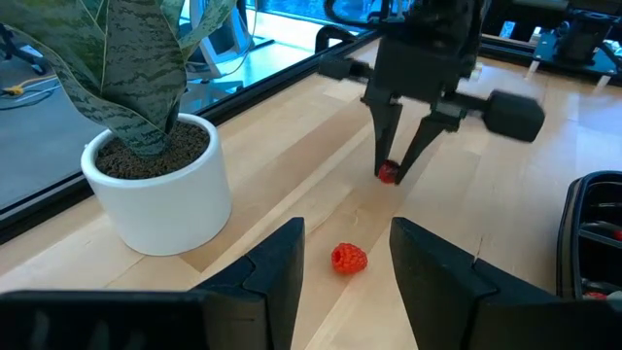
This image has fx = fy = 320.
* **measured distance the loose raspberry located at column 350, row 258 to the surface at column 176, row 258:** 5.2 inches
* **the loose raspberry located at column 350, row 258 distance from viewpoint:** 9.0 inches
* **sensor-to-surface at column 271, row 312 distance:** 2.6 inches
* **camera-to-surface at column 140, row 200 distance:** 8.0 inches
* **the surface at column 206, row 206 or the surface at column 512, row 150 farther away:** The surface at column 512, row 150
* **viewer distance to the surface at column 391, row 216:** 11.1 inches
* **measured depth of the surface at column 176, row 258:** 9.4 inches
